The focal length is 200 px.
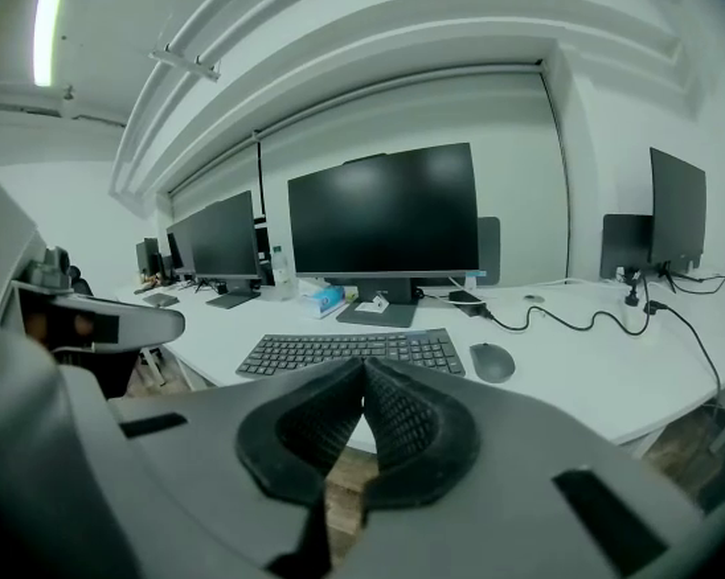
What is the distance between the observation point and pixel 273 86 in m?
0.72

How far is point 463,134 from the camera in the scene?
0.69 metres

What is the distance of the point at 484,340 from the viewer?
0.38 m

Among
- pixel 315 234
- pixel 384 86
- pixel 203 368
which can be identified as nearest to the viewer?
pixel 203 368

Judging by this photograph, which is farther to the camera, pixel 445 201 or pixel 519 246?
pixel 519 246

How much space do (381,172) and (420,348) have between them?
1.381 feet

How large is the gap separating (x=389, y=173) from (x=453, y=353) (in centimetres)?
43.1

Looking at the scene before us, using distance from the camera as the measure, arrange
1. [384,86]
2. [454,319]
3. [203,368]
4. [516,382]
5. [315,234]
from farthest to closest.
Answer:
[384,86]
[315,234]
[454,319]
[203,368]
[516,382]

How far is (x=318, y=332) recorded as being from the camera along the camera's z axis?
0.52 meters

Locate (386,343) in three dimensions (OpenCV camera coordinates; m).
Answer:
(0.049, 0.109, 0.400)

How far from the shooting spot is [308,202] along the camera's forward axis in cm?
55.4

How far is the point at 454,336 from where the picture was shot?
1.384 ft

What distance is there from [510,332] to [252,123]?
1.66 meters

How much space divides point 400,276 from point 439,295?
0.22m

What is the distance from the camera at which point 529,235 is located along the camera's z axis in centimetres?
72.6

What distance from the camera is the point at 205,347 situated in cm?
46.3

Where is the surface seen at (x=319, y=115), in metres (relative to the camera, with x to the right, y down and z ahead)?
(-0.258, -0.994, 0.889)

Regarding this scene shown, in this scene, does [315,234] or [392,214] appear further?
[315,234]

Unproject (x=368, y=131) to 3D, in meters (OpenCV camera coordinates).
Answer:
(0.027, -0.803, 0.834)

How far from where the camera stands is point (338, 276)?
58.1 centimetres

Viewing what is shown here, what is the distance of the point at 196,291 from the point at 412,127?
153.9 centimetres

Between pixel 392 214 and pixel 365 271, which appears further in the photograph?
pixel 365 271

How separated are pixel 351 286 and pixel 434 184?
50.0 centimetres
